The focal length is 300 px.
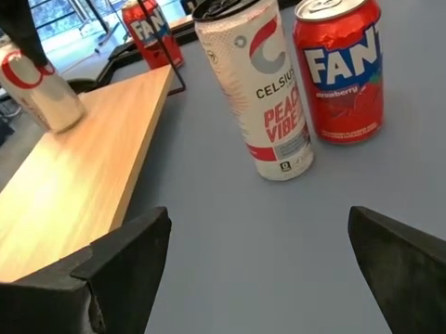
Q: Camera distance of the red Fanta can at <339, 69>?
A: 23.5 cm
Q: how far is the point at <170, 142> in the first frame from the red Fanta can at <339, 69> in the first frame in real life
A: 25.4 cm
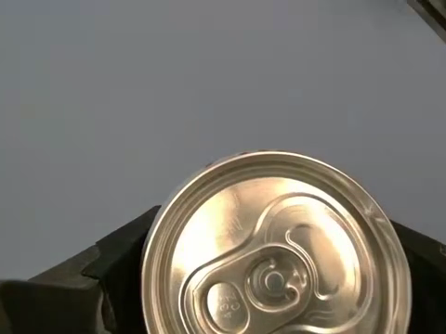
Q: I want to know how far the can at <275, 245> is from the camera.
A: 7.6 cm
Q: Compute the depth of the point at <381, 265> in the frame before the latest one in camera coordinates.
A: 8.5 cm
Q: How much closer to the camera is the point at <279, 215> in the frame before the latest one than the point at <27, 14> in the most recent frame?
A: 7.8 cm
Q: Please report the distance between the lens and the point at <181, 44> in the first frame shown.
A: 69.0 cm
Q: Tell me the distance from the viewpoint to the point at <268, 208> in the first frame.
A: 28.2 cm
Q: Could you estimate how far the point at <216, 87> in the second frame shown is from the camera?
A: 27.4 cm
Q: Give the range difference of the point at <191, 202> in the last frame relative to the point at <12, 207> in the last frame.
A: -19.3 cm
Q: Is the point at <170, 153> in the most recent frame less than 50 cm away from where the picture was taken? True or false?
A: true
